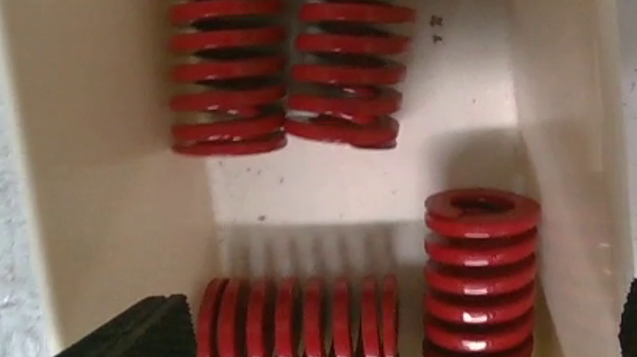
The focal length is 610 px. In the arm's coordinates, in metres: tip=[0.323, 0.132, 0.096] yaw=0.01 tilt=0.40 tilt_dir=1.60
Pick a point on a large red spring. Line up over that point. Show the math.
Large red spring: at (481, 245)
Spot straight below the gripper: (404, 203)
Error right in the picture ~ 0.019 m
Error up in the picture ~ -0.004 m
Picture right, in the arm's axes = (cos(yaw), sin(yaw)) = (cos(0.01), sin(0.01)) = (1.000, 0.010)
Picture up, in the arm's axes = (-sin(yaw), cos(yaw)) = (-0.010, 1.000)
Move = error right * picture right + error up * picture up = 0.019 * (1.000, 0.010) + (-0.004) * (-0.010, 1.000) = (0.019, -0.004) m
Target = tip + move = (0.323, 0.132) + (0.019, -0.004) = (0.342, 0.128) m
Distance to move = sqrt(0.019**2 + (-0.004)**2) = 0.019 m
Lined up before moving (within 0.02 m)? 0.019 < 0.02, so yes
